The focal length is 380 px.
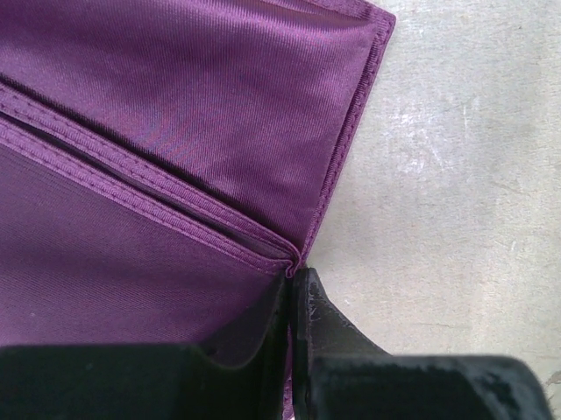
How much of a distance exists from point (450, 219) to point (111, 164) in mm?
128

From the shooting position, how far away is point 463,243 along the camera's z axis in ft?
0.503

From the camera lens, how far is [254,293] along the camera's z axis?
0.153 m

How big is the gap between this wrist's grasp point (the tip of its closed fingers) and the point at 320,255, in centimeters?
1.3

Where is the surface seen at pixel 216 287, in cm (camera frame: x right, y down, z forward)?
(-2.5, 3.1, 15.2)

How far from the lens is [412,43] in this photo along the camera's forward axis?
11.8 cm

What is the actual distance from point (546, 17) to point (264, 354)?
13.7 centimetres

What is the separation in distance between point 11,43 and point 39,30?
0.034 ft

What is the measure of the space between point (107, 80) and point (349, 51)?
76 mm

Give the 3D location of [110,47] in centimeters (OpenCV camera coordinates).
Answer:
(-5.0, -4.8, 11.7)

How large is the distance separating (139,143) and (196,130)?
2.0cm

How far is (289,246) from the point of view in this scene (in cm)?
14.7

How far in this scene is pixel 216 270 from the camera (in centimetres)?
14.9

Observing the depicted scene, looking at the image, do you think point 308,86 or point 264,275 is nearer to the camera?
point 308,86

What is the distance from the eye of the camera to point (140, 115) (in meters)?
0.127

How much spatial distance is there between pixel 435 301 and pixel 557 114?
3.61 inches

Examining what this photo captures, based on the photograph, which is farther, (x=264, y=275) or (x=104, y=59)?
(x=264, y=275)

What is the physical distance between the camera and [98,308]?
153 mm

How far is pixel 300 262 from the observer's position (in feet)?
0.495

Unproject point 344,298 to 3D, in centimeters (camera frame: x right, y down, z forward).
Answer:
(2.8, 3.9, 16.1)

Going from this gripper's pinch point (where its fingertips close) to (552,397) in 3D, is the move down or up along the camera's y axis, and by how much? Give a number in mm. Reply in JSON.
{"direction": "down", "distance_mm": 85}

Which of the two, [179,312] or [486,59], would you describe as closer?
[486,59]

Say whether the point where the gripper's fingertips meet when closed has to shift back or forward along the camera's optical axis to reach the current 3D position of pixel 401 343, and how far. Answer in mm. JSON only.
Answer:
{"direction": "forward", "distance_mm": 28}

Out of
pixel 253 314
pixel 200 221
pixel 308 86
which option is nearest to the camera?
pixel 253 314

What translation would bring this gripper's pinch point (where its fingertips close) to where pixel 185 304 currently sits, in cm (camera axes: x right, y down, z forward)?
(-4.5, 1.1, 0.7)

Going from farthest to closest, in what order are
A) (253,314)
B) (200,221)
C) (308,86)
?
(200,221)
(308,86)
(253,314)

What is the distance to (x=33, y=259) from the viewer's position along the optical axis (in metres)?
0.143
